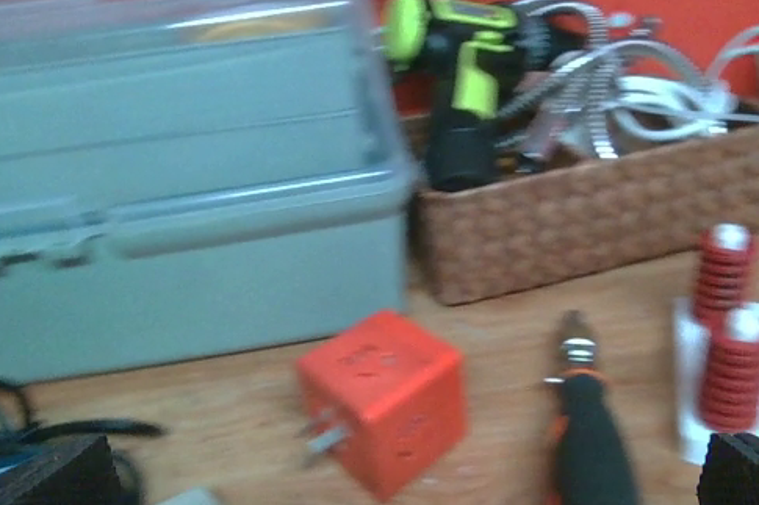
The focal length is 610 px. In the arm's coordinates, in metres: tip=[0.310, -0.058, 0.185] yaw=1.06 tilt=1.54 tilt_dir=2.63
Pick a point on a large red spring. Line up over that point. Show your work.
Large red spring: pixel (742, 347)
Spot straight below the gripper: below the picture
Gap right in the picture ≈ 0.135 m
Gap up in the picture ≈ 0.146 m
Picture right, in the arm's axes = (cos(yaw), sin(yaw)) = (cos(1.06), sin(1.06)) = (0.489, 0.872)
Picture up, in the arm's axes = (-sin(yaw), cos(yaw)) = (-0.872, 0.489)
Move = gap right × picture right + gap up × picture up = 0.135 × (0.489, 0.872) + 0.146 × (-0.872, 0.489) = (-0.061, 0.189) m
Target = tip + move = (0.310, -0.058) + (-0.061, 0.189) = (0.249, 0.131) m
Length of the move = √((-0.061)² + 0.189²) = 0.199 m
Lined up before moving (within 0.02 m)? 0.199 ≥ 0.02, so no
